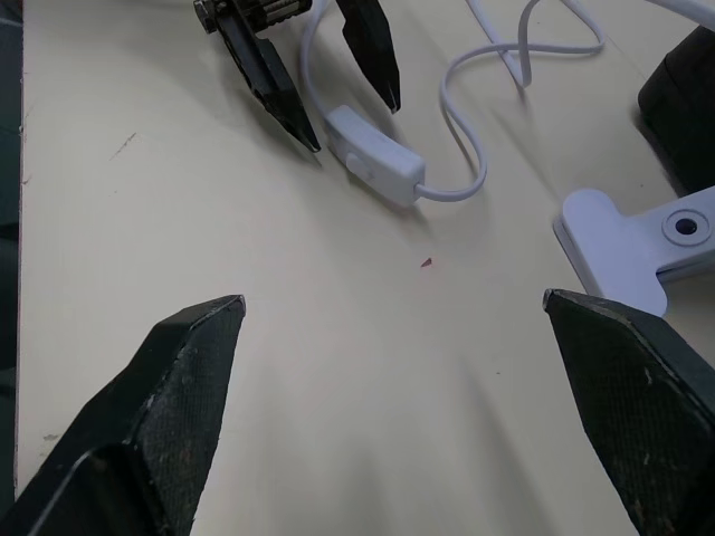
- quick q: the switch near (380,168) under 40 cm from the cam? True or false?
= True
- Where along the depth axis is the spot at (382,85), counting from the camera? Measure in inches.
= 9.1
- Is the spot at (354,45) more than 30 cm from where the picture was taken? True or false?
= False
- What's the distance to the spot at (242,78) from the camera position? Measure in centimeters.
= 24.6
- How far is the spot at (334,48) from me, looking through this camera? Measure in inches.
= 10.6
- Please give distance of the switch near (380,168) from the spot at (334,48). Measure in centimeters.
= 11.0
